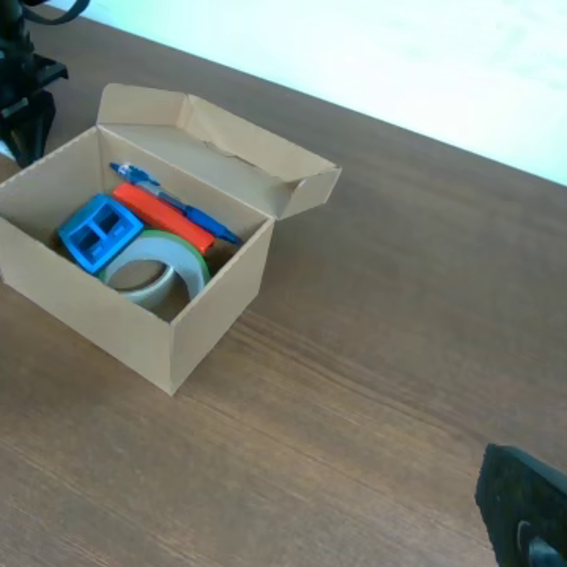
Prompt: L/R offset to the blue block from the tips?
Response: 11.1 cm left

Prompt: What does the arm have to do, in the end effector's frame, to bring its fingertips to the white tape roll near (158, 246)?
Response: 6.9 cm left / 7.7 cm down / 32.1 cm forward

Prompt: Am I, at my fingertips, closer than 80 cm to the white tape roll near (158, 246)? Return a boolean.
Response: true

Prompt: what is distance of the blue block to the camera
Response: about 40.6 cm

